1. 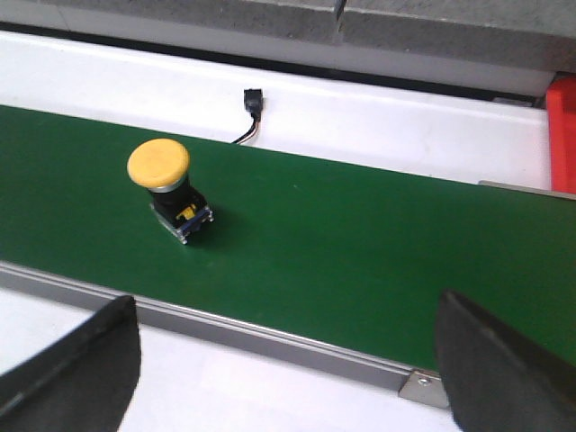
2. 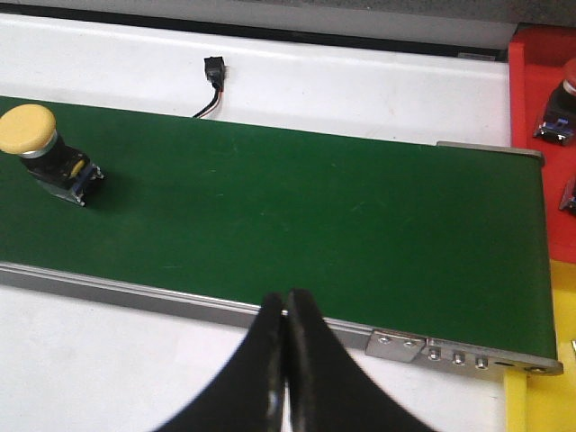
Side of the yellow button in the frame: left.
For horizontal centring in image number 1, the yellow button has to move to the right.
